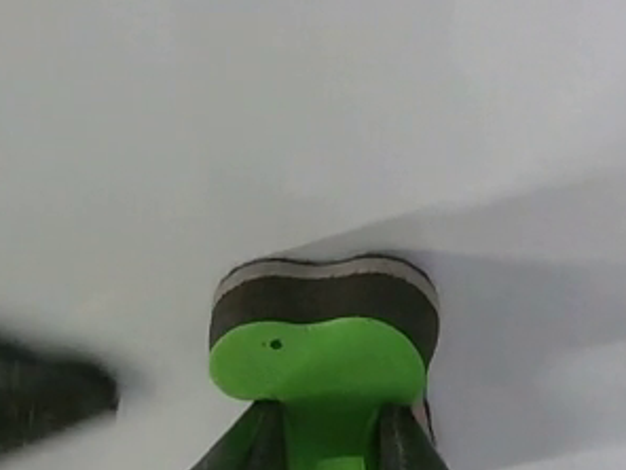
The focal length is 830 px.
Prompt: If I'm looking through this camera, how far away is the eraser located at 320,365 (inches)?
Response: Around 5.1 in.

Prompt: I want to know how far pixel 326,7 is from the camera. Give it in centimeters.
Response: The camera is 14.0 cm from pixel 326,7.

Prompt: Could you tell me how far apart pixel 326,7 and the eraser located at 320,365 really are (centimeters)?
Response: Somewhere around 5.8 cm.

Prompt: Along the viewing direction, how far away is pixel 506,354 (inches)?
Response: Roughly 6.9 in.

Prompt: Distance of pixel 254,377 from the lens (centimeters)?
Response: Somewhere near 13.2 cm.

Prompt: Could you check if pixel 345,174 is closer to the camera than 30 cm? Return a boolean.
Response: True

